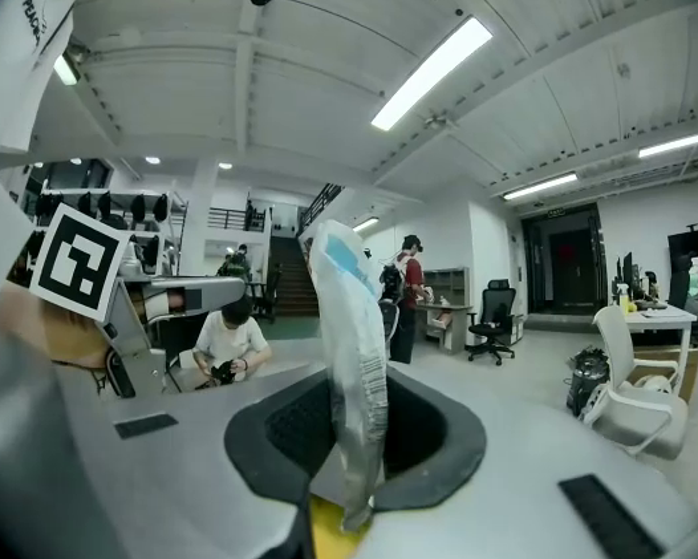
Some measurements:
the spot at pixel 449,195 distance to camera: 2976 mm
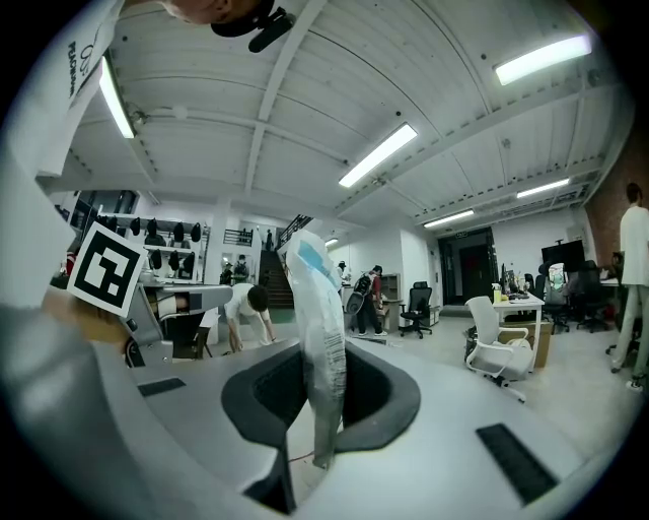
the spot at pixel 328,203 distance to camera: 3352 mm
